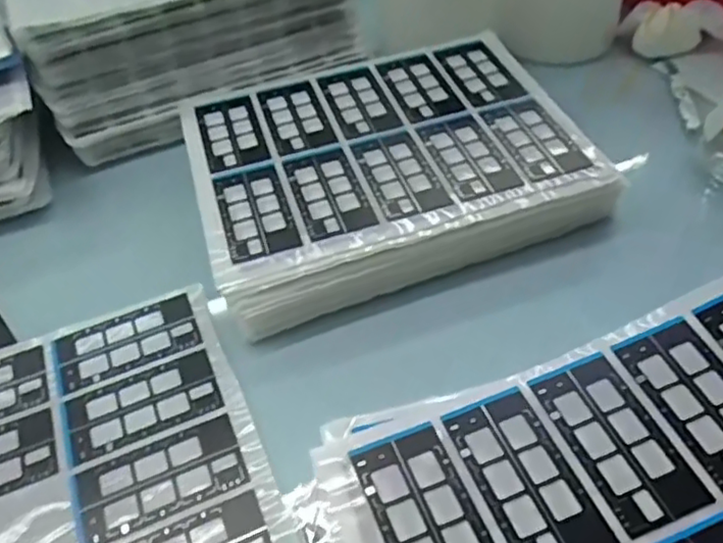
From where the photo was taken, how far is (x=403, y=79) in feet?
1.788

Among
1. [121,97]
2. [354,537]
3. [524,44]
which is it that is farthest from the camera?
[524,44]

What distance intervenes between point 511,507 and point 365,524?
0.069 meters

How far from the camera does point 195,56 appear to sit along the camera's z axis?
1.828ft

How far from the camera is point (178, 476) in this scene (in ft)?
1.184

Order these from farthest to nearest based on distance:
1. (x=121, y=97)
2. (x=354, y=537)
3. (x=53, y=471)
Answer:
(x=121, y=97) > (x=53, y=471) > (x=354, y=537)

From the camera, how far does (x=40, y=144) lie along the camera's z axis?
52.8 cm

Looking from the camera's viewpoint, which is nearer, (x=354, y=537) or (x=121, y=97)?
(x=354, y=537)

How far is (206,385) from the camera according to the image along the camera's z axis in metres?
0.401

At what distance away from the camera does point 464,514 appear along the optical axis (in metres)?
0.312

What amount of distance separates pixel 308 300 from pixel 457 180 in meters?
0.133

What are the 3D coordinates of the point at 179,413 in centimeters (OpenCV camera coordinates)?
(-10.5, 8.2, 38.8)

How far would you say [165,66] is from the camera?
55.3 cm

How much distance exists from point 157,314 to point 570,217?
283 mm

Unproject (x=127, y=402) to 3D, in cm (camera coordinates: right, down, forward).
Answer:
(-13.8, 7.7, 39.5)

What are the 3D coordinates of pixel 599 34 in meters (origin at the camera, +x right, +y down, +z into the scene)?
(0.219, -0.218, 0.617)

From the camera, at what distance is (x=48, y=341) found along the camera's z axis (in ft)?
1.432

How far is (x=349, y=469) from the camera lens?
331mm

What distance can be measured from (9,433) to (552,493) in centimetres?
30.1

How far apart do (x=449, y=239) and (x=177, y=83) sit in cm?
28.6

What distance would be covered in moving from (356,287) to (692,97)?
34.9cm

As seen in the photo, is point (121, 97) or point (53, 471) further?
point (121, 97)

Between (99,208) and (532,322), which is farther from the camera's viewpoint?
(99,208)
